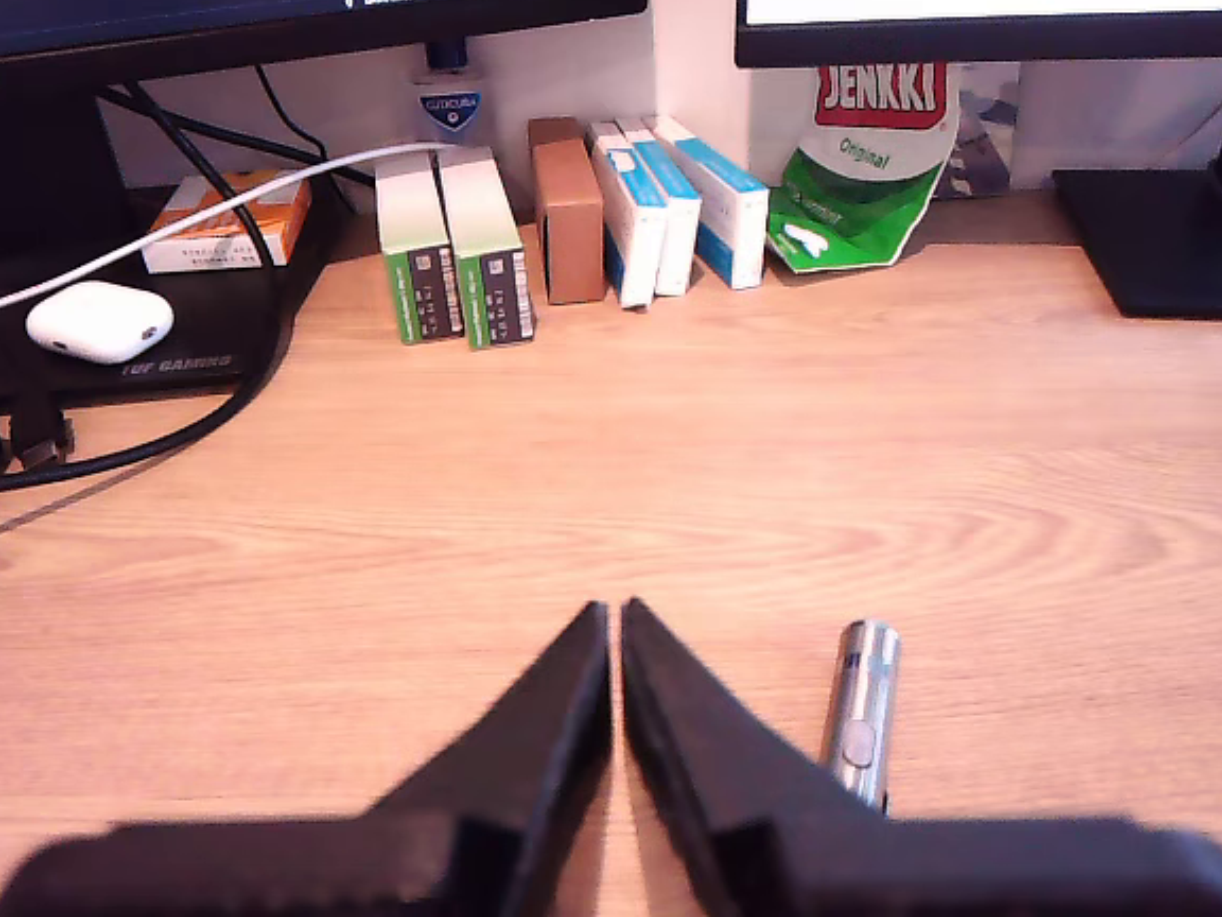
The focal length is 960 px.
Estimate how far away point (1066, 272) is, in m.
0.48
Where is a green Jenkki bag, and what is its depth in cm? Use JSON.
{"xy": [862, 185], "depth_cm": 53.0}
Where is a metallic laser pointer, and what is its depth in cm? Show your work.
Position in the image: (862, 710)
Edge pixels: (830, 712), (891, 717)
Apparent span = sqrt((891 - 830)^2 + (717 - 712)^2) = 61 px
True span ≈ 1.6 cm
Distance = focal length * true span / apparent span = 960 * 1.6 / 61 = 25.2 cm
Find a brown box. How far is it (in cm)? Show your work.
Position in the image: (567, 217)
Edge pixels: (535, 213), (603, 208)
Apparent span = sqrt((603 - 535)^2 + (213 - 208)^2) = 68 px
True span ≈ 3.4 cm
Distance = focal length * true span / apparent span = 960 * 3.4 / 68 = 48.0 cm
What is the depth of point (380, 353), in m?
0.46
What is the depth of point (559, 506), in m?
0.35
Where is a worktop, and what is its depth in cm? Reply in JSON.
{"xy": [737, 453], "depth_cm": 37.4}
